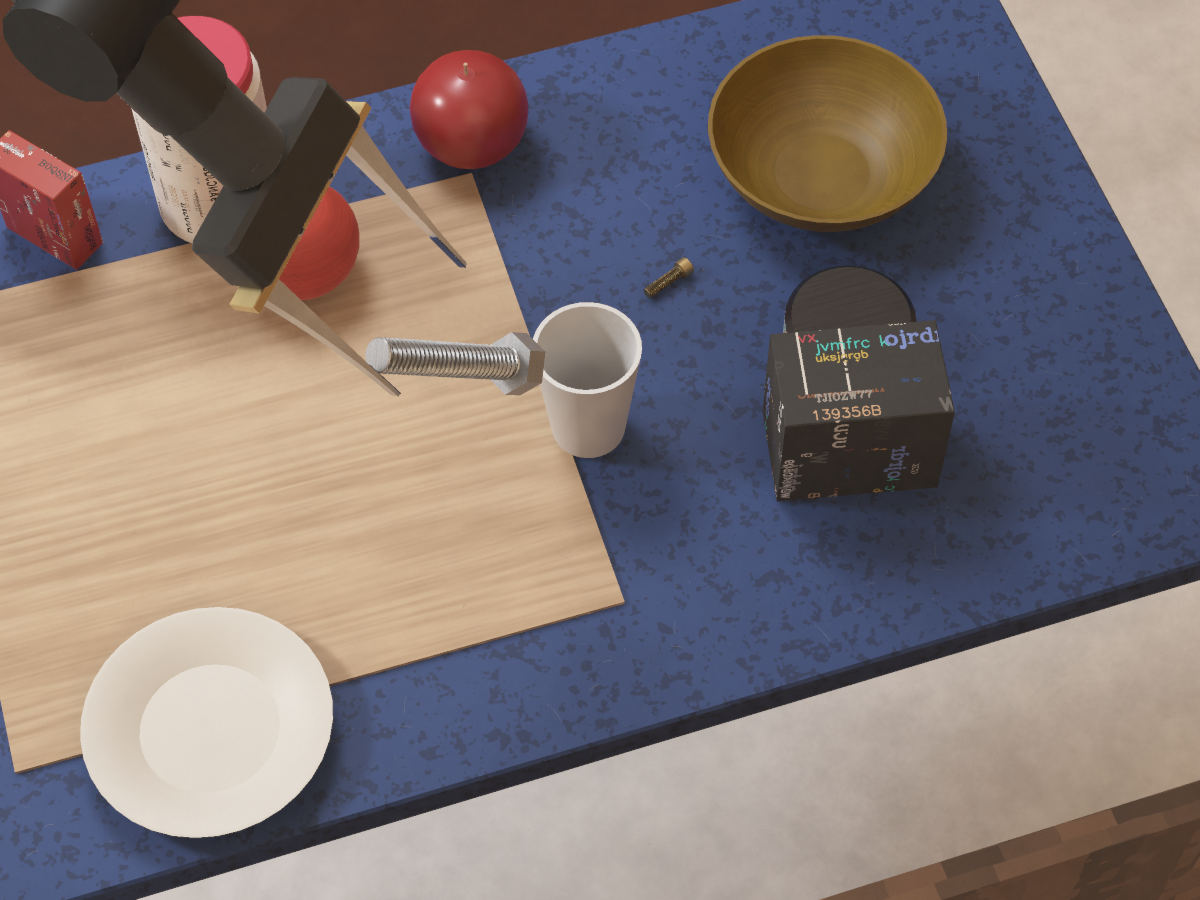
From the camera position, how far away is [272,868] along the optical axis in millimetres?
2367

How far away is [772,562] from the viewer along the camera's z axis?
1488mm

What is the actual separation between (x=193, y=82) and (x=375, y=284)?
0.47 m

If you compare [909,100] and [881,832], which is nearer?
[909,100]

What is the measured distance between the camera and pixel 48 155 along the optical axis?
1.56 meters

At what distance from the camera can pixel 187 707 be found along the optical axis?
143.2 cm

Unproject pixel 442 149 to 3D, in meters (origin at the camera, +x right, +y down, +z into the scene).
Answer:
(-0.106, -0.202, 1.604)

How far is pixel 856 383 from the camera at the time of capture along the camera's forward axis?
57.02 inches

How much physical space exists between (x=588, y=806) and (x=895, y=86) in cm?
99.5

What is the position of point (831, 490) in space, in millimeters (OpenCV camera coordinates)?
(146, 25, 1505)

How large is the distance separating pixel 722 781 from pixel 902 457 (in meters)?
0.99

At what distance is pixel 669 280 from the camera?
158.9cm

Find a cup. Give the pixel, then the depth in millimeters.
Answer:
(588, 363), 1518 millimeters

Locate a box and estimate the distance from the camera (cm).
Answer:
(46, 201), 154.9 cm

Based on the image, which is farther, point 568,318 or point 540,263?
point 540,263

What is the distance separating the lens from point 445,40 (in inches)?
85.06

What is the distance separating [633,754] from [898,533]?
3.202 ft

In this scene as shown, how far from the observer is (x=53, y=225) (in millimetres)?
1572

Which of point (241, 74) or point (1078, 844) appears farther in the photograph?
point (241, 74)
